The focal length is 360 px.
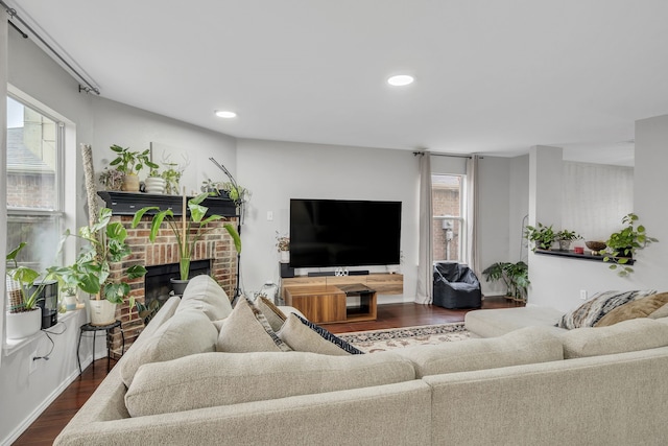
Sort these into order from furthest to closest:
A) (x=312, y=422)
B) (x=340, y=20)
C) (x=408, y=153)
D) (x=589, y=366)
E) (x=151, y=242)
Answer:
1. (x=408, y=153)
2. (x=151, y=242)
3. (x=340, y=20)
4. (x=589, y=366)
5. (x=312, y=422)

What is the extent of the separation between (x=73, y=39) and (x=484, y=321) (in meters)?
3.52

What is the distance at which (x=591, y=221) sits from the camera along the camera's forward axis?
6566 mm

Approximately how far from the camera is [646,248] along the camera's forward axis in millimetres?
3725

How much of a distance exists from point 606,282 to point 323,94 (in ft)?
12.6

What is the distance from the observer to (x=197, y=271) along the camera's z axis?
4211 mm

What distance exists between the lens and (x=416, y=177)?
564 centimetres

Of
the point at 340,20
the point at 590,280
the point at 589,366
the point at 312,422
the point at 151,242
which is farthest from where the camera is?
the point at 590,280

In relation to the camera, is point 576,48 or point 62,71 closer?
point 576,48

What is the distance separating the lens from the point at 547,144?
5020 millimetres

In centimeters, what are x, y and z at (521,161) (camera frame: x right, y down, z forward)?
(310, -102, 597)

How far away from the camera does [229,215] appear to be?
4.27 meters

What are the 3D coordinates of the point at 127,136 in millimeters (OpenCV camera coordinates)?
(-2007, -843, 3516)

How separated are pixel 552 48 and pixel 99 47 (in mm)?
2852

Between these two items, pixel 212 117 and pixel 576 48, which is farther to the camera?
pixel 212 117

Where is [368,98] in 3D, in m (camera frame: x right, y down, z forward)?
(0.31, -1.10, 3.21)

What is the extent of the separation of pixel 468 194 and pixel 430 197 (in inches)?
30.9

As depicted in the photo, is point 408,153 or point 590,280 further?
point 408,153

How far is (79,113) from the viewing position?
3.02m

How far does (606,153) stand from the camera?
5578mm

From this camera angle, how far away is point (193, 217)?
133 inches

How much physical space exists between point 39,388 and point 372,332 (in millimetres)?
2897

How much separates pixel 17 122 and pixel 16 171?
0.32 m
